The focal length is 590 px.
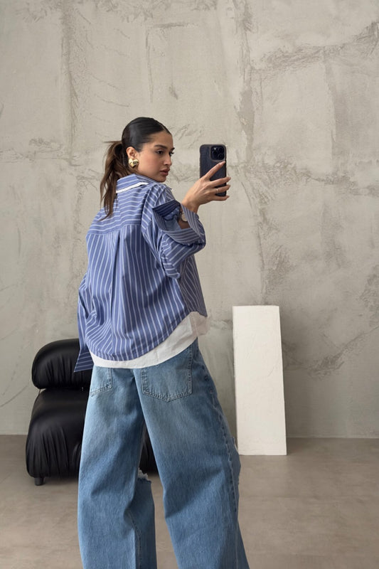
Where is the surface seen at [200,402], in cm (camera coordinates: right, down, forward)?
(3, 32, 160)

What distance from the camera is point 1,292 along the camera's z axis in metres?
4.23

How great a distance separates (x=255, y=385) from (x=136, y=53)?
7.86 ft

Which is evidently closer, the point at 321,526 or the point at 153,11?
the point at 321,526

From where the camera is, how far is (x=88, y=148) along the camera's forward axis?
4156 mm

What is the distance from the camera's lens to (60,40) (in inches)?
163

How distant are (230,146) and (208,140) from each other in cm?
16

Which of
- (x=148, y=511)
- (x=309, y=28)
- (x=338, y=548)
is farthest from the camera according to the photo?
(x=309, y=28)

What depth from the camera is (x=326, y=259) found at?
4082 millimetres

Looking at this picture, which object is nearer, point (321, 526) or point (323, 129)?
point (321, 526)

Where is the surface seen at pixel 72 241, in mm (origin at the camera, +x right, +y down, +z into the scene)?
(-831, -305, 4184)

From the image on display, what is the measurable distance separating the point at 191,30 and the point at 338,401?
108 inches

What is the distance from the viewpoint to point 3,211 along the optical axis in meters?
4.19

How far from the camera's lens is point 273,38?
405 centimetres

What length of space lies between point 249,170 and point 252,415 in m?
1.65

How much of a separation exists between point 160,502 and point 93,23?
3.17m

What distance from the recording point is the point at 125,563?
66.5 inches

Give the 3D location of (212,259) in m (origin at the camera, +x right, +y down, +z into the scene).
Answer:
(0.16, -0.17, 4.14)

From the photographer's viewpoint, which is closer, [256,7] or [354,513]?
[354,513]

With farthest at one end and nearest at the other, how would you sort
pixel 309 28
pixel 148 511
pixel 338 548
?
pixel 309 28 > pixel 338 548 > pixel 148 511

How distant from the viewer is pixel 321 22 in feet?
13.2

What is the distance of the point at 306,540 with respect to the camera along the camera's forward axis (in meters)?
2.47

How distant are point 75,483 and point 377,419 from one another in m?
2.10
